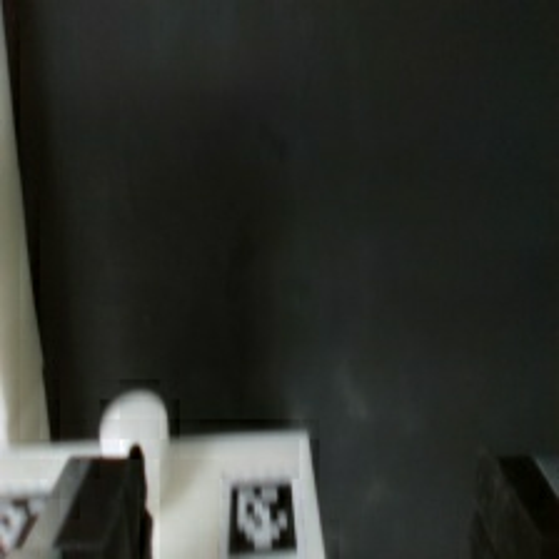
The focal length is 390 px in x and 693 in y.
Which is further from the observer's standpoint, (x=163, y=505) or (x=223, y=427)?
(x=223, y=427)

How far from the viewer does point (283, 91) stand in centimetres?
17.3

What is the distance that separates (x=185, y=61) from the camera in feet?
0.551

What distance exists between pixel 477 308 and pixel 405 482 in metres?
0.064

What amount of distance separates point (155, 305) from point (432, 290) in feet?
0.439

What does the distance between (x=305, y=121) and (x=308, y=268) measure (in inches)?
1.53

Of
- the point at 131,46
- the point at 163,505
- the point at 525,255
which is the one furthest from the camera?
the point at 525,255

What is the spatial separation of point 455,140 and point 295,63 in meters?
0.077

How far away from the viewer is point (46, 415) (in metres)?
0.190

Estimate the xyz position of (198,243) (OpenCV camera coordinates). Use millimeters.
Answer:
(-39, -8, 182)

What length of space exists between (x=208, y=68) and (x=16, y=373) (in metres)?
0.109

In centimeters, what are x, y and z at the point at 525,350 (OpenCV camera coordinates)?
(12.4, 2.2, 20.3)

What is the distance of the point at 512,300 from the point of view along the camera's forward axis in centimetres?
19.8

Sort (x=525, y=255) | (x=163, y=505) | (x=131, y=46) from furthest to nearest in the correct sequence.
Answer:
(x=525, y=255) → (x=131, y=46) → (x=163, y=505)

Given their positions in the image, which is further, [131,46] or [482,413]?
[482,413]

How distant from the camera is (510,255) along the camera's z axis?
19.4 cm

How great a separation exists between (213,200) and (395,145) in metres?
0.084

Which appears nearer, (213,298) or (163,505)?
(163,505)

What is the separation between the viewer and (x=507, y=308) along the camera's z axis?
19.9 cm

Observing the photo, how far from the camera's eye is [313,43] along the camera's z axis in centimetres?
17.1

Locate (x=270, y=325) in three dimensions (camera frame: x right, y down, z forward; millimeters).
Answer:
(-6, 14, 191)

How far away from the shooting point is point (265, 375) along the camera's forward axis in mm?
195

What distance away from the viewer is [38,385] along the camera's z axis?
183mm
